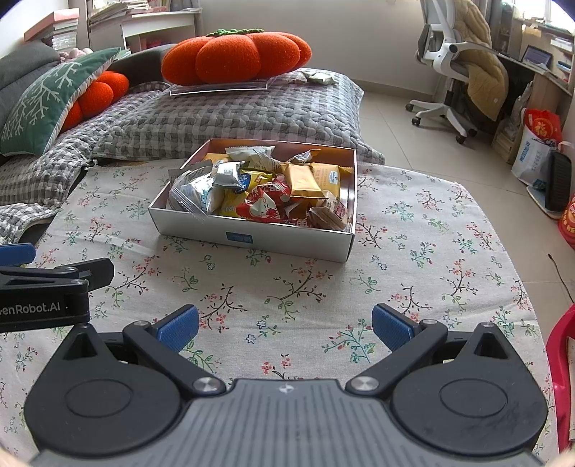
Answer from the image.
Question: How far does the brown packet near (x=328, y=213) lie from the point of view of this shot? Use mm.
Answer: 277 millimeters

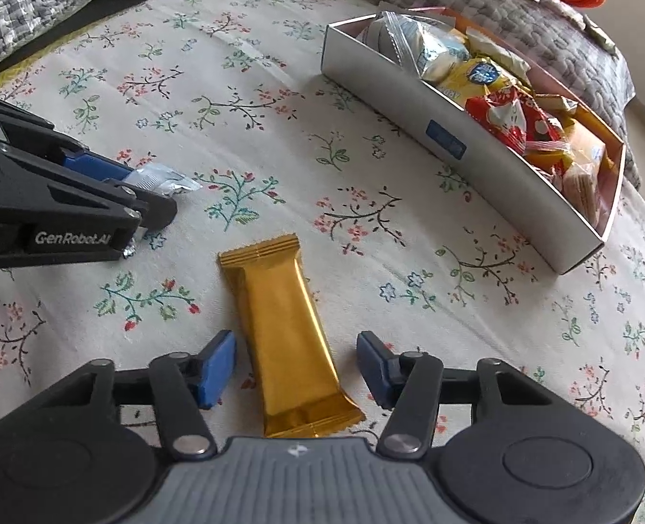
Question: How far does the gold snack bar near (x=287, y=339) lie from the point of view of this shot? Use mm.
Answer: 152 millimeters

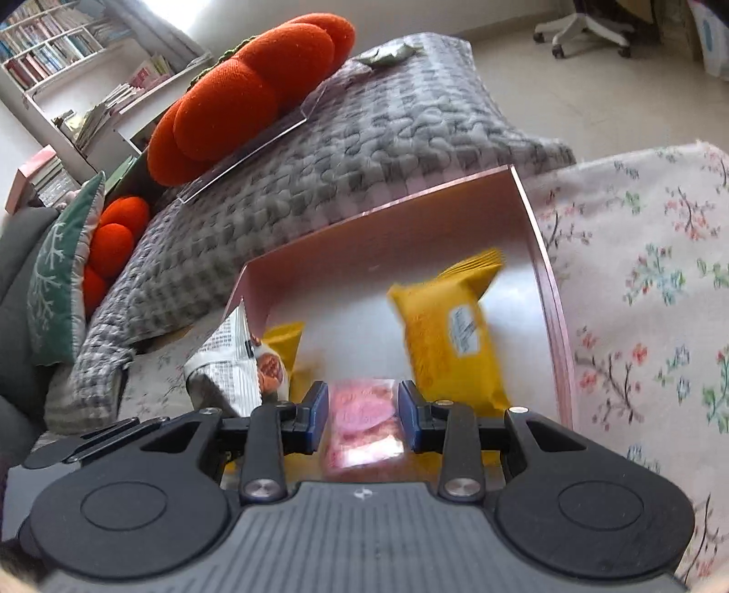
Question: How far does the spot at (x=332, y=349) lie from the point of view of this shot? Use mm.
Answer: 254 millimeters

